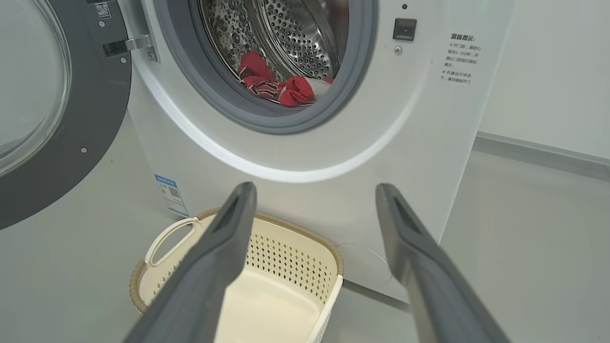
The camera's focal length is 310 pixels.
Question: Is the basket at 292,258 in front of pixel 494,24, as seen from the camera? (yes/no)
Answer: no

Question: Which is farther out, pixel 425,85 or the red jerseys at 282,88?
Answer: the red jerseys at 282,88

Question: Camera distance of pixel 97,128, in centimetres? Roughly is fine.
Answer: approximately 43 centimetres

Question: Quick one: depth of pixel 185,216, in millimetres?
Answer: approximately 688 millimetres

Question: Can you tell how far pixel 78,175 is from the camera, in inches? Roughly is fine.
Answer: approximately 17 inches

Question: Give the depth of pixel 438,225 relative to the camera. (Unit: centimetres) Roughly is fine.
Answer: approximately 40 centimetres

